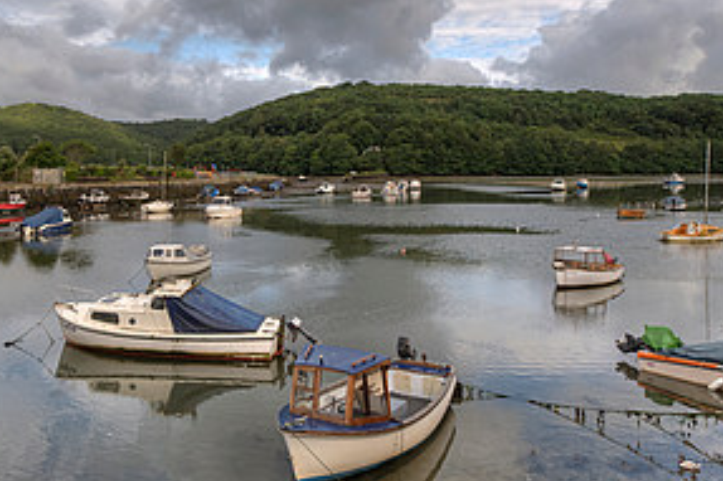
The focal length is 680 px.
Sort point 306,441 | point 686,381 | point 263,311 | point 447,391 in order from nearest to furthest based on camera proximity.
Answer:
point 306,441 < point 447,391 < point 686,381 < point 263,311

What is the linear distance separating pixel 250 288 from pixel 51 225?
28683 mm

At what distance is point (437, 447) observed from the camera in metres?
16.8

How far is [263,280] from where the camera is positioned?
37.4m

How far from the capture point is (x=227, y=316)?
74.8 feet

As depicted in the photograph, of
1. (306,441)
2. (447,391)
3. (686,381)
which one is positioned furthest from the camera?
(686,381)

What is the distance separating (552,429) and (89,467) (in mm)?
11100

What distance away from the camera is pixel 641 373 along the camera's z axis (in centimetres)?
2300

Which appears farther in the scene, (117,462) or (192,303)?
(192,303)

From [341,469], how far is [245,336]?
8.82 m

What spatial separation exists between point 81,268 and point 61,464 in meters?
28.5

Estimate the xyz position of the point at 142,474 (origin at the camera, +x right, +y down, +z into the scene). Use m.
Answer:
(-4.79, 4.98, 14.57)

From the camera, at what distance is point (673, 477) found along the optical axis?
51.9 feet

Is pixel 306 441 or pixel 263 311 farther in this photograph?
pixel 263 311

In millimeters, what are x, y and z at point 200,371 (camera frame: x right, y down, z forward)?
(-5408, 4235, 22121)

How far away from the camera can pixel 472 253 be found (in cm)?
4937

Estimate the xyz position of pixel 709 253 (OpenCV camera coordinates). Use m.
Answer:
(23.46, 0.51, 51.96)

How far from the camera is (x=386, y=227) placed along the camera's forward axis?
6564 cm

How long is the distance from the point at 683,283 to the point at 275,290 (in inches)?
862

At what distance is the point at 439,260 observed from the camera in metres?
45.2

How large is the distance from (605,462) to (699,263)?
113ft

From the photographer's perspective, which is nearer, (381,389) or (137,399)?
(381,389)

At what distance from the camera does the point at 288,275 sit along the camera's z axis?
3902cm
